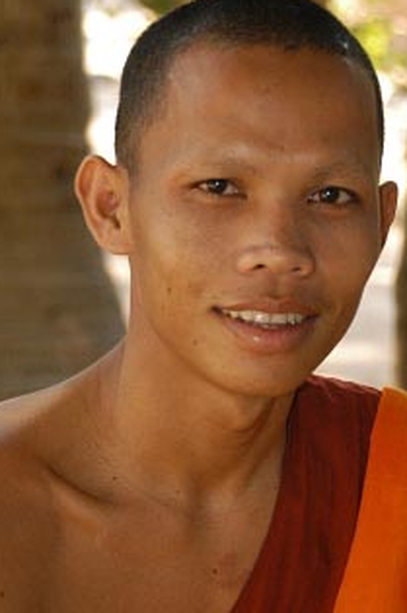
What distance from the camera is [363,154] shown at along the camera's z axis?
1.91 m

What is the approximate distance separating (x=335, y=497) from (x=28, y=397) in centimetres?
42

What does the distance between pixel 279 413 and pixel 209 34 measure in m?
0.46

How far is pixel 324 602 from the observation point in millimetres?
2044

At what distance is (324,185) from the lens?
187cm

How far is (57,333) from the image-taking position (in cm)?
555

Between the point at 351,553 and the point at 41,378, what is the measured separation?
3.51 metres

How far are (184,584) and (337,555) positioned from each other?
0.22 m

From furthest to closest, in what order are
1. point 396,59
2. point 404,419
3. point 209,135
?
1. point 396,59
2. point 404,419
3. point 209,135

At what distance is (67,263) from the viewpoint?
18.3ft

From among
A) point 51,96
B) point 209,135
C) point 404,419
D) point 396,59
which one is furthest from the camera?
point 396,59

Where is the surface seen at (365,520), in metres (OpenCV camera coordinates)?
(0.20, 0.26, 2.10)

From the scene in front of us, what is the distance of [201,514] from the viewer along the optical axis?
6.62 feet

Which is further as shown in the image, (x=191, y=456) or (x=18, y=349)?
(x=18, y=349)

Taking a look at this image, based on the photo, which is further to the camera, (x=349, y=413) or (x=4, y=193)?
(x=4, y=193)

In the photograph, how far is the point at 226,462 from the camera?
6.66ft

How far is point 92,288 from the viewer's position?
18.4ft

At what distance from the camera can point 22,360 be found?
555 centimetres

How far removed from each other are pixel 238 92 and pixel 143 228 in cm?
18

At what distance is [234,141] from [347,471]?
52 centimetres

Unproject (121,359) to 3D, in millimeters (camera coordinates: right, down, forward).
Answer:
(-95, 61, 1988)

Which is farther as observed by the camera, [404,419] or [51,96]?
[51,96]

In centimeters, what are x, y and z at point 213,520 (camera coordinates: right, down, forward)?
(1, 26, 203)
